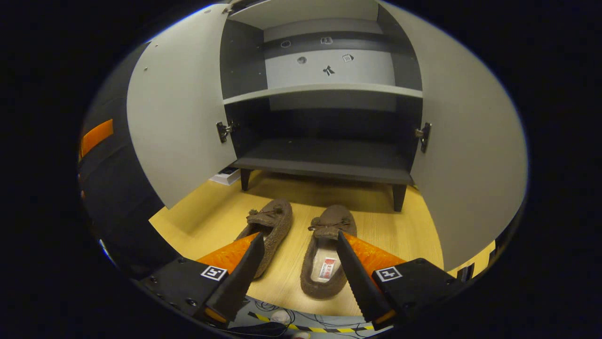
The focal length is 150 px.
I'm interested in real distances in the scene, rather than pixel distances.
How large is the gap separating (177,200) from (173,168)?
3.04 inches

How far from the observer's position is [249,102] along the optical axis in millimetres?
416

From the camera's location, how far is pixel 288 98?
50.5 cm

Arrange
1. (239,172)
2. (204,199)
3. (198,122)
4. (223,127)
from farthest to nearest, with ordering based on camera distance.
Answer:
(239,172) > (204,199) > (223,127) > (198,122)

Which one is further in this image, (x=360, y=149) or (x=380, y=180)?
(x=360, y=149)

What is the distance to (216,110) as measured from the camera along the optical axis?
0.307 meters

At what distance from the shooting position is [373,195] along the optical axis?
38.7 centimetres

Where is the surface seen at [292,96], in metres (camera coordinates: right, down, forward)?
(-0.035, -0.323, 0.495)

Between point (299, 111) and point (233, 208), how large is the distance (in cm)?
43.8

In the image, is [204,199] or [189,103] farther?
[204,199]

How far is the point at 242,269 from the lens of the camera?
0.257ft

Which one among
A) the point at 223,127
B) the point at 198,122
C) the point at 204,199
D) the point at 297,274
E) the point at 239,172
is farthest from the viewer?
the point at 239,172

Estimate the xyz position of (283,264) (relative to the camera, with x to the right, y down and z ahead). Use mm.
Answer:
(-33, 191, 228)

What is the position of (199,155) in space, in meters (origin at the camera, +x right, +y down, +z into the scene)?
(-0.233, -0.045, 0.285)

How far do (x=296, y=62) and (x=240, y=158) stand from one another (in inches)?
18.05

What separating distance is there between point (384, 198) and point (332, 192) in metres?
0.153

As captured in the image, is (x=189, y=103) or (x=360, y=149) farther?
(x=360, y=149)

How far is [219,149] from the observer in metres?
0.338

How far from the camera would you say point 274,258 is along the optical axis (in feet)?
0.794

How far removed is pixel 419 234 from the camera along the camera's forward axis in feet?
0.786

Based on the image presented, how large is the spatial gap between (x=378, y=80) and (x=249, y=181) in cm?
61.5

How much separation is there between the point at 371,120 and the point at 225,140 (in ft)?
1.530

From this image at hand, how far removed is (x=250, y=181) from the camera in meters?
0.506
